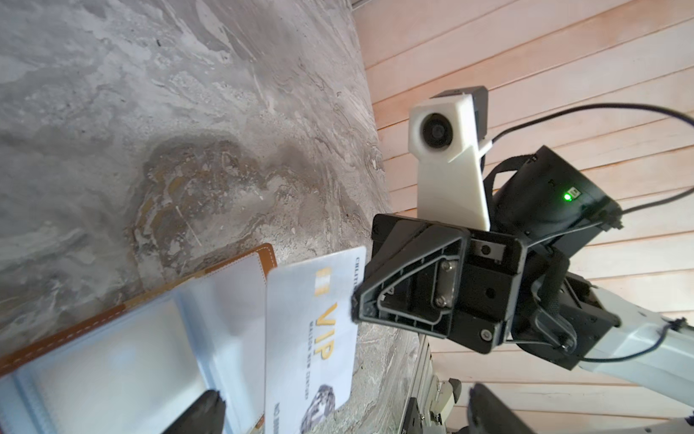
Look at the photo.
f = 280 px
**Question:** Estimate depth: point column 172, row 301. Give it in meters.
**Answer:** Around 0.140 m

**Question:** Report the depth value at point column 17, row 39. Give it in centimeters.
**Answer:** Around 12.0 cm

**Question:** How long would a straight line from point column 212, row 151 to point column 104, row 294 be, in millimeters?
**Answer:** Around 106 mm

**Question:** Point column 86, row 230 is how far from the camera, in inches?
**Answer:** Around 4.9 in

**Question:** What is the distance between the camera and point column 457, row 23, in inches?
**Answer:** Around 23.5 in

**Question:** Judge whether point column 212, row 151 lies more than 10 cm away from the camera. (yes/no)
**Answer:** Yes

